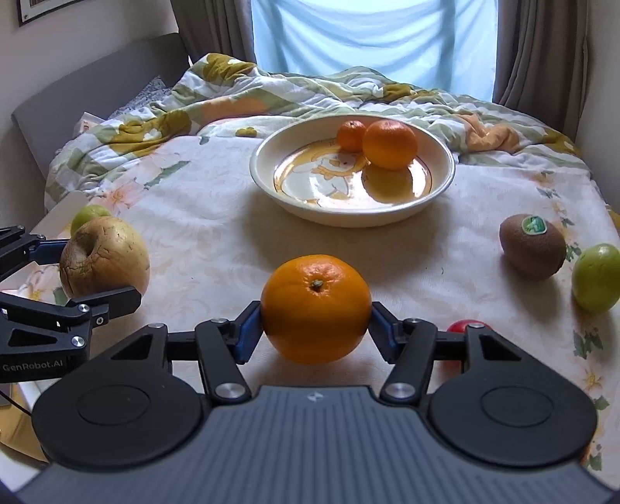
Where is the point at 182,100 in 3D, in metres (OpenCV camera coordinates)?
(-0.523, -0.545, 0.971)

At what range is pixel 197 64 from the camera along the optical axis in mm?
989

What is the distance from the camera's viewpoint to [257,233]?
0.24 metres

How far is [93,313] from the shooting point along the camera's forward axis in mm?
112

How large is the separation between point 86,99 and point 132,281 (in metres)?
1.31

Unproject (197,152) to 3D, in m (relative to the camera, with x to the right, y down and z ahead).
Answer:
(-0.164, -0.121, 0.373)

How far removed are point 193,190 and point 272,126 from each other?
1.679ft

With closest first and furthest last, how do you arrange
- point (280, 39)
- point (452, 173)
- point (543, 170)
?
point (452, 173)
point (543, 170)
point (280, 39)

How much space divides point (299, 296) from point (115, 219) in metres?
0.14

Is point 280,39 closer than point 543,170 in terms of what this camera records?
No

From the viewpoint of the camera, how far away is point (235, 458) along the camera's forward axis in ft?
0.12

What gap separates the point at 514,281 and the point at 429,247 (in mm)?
76

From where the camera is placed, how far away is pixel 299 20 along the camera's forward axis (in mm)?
1216

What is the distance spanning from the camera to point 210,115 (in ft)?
2.86

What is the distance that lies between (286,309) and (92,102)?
140.7 cm

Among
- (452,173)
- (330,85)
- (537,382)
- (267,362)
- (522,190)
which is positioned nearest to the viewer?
(537,382)

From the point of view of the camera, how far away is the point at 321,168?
0.967 feet

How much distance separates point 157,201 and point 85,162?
0.77 metres

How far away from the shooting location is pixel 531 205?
9.35 inches

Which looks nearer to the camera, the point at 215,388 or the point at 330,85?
the point at 215,388

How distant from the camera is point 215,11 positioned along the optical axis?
1.10 m

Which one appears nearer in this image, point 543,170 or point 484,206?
point 484,206

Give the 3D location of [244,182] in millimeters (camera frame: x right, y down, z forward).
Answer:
(-74, -59, 300)
